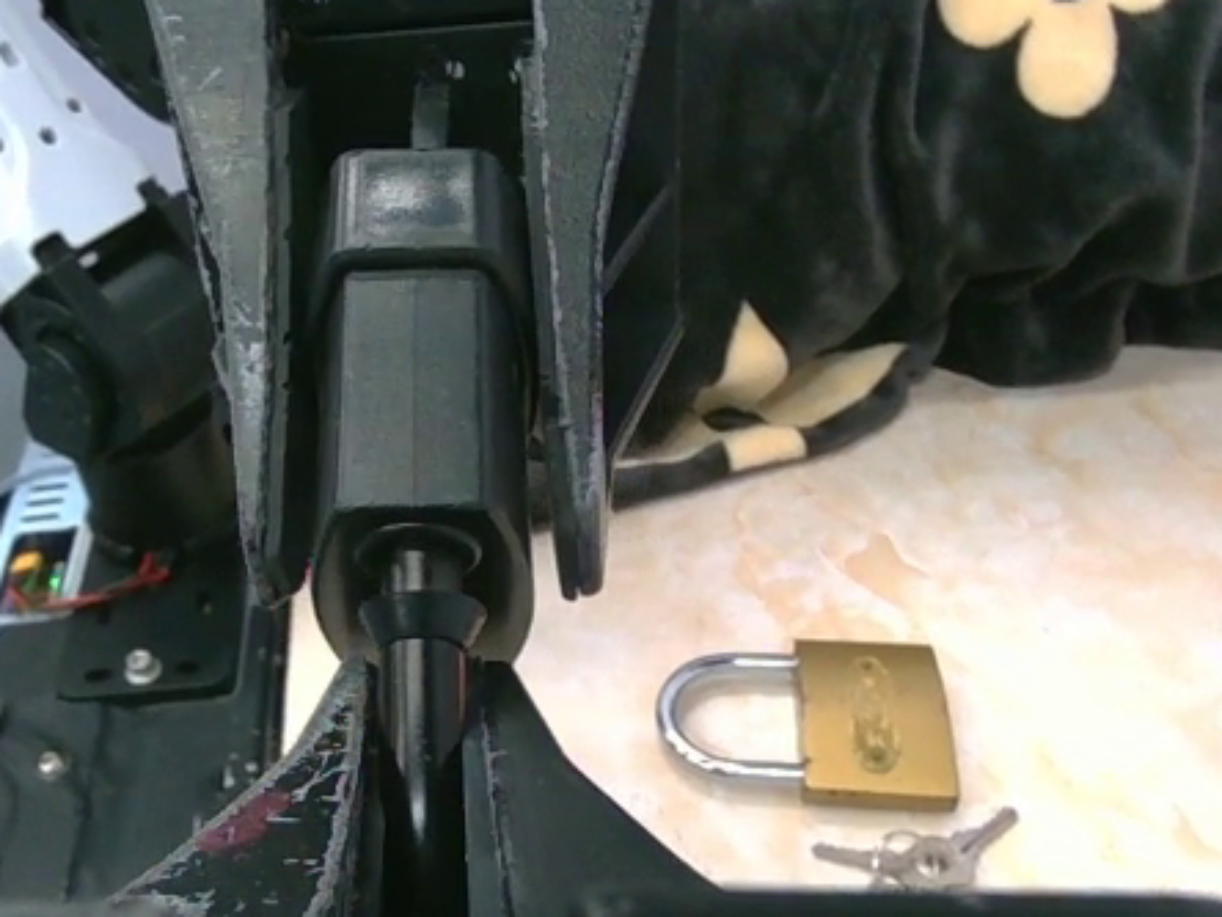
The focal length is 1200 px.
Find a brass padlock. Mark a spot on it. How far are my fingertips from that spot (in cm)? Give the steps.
Where the fingertips would meet: at (444, 682), depth ≈ 14.9 cm
Brass padlock: at (876, 728), depth ≈ 41.1 cm
Ahead = object depth − fingertip depth = 41.1 − 14.9 = 26.2 cm
Right of the fingertips ≈ 14.2 cm
Down from the fingertips ≈ 5.2 cm
Distance = √(ahead² + right² + down²) = √(26.2² + 14.2² + 5.2²) = 30.3 cm
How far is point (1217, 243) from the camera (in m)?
0.518
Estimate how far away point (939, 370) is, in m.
0.579
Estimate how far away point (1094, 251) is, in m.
0.517
